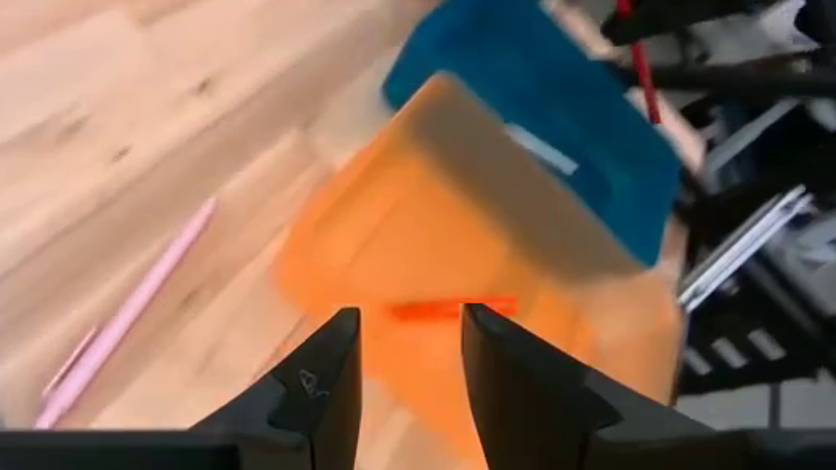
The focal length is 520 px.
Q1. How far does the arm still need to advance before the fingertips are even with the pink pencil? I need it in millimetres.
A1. 93 millimeters

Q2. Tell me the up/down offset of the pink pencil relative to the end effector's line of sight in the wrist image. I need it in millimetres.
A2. Down: 87 millimeters

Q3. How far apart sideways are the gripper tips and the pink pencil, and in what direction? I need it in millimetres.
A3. Left: 143 millimeters

